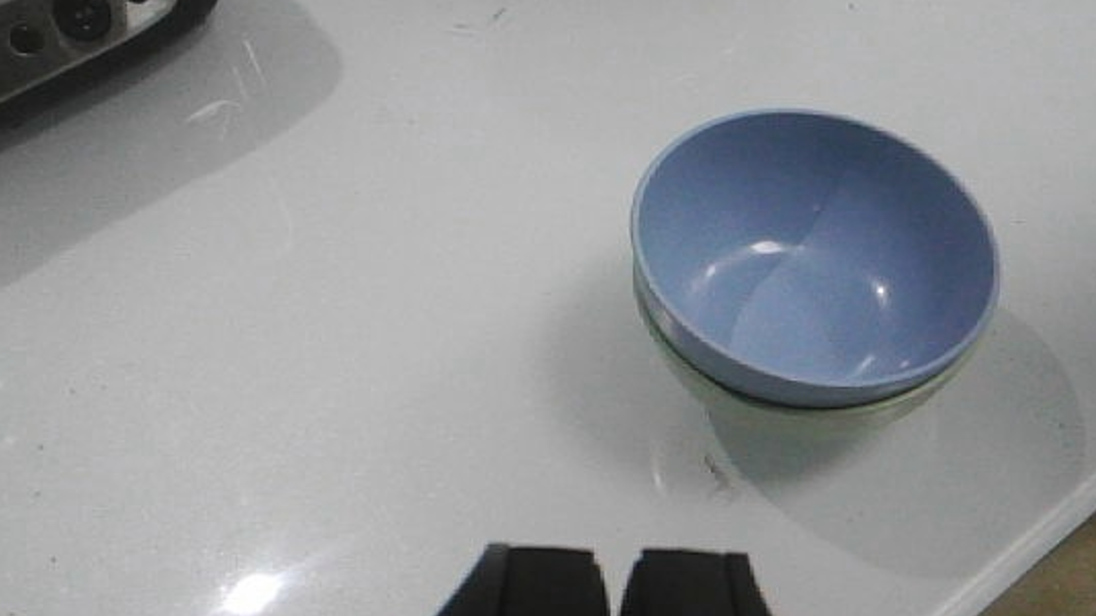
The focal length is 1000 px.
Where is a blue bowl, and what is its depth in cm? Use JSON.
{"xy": [818, 267], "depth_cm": 41.6}
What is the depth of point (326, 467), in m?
0.41
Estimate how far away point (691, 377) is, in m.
0.35
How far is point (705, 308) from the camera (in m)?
0.40
